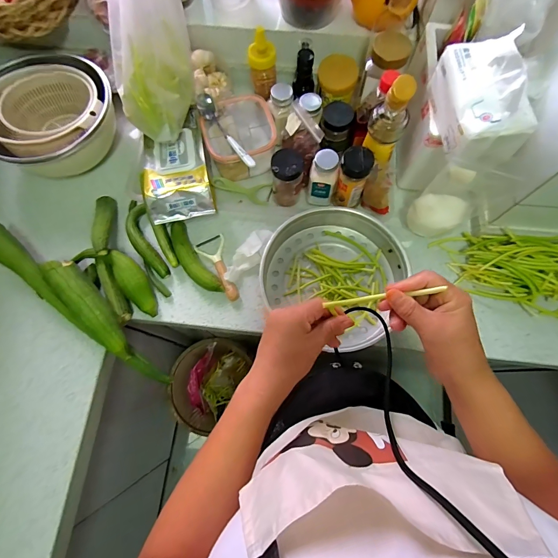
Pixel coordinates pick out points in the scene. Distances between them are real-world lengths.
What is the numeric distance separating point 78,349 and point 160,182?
0.336 m

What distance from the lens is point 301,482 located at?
0.238 metres

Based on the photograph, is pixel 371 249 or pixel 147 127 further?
pixel 371 249

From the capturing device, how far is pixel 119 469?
785 millimetres

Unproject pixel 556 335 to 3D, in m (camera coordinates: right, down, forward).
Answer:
(0.504, 0.103, 0.597)

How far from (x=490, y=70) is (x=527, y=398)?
2.208 feet

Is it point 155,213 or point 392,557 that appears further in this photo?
point 155,213

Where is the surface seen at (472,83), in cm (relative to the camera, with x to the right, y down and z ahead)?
(27.0, -27.3, 46.0)

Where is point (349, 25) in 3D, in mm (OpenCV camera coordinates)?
(155, -560, 725)

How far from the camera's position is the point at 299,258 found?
2.091 ft

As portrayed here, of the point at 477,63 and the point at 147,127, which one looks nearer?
the point at 477,63

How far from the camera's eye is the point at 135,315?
610 mm

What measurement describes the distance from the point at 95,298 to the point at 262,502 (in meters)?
0.449

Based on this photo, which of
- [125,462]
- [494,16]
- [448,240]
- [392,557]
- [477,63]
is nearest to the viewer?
[392,557]

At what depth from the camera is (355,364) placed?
490 mm

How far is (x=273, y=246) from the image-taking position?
1.936 feet

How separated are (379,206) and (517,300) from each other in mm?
304

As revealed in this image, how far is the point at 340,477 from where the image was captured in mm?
223

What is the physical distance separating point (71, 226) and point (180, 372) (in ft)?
1.916

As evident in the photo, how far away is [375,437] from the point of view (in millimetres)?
331

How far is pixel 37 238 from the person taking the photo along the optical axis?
2.151 feet

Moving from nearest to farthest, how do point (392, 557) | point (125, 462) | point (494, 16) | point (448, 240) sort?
point (392, 557)
point (494, 16)
point (448, 240)
point (125, 462)

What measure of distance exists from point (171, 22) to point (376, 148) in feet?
1.297
